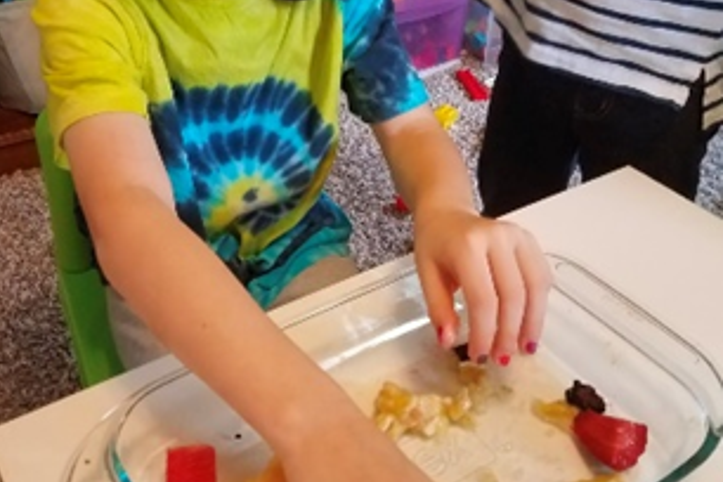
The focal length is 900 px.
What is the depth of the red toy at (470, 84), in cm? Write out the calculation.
Edge pixels: (456, 70), (486, 100)
Actual size ≈ 8.3 cm
Size in pixels = √((486 - 456)² + (100 - 70)²) = 42 px
Depth = focal length · actual size / size in pixels = 900 · 8.3 / 42 = 177.9 cm
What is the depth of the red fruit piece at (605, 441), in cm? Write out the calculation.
Edge pixels: (572, 429), (646, 447)
Actual size ≈ 3.8 cm
Size in pixels = √((646 - 572)² + (447 - 429)²) = 76 px
Depth = focal length · actual size / size in pixels = 900 · 3.8 / 76 = 45.0 cm
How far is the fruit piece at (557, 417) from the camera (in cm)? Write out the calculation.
Edge pixels: (533, 403), (573, 421)
Actual size ≈ 2.3 cm
Size in pixels = √((573 - 533)² + (421 - 403)²) = 44 px
Depth = focal length · actual size / size in pixels = 900 · 2.3 / 44 = 47.0 cm
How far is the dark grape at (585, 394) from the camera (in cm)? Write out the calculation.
Edge pixels: (565, 389), (605, 409)
Actual size ≈ 2.4 cm
Size in pixels = √((605 - 565)² + (409 - 389)²) = 45 px
Depth = focal length · actual size / size in pixels = 900 · 2.4 / 45 = 48.0 cm
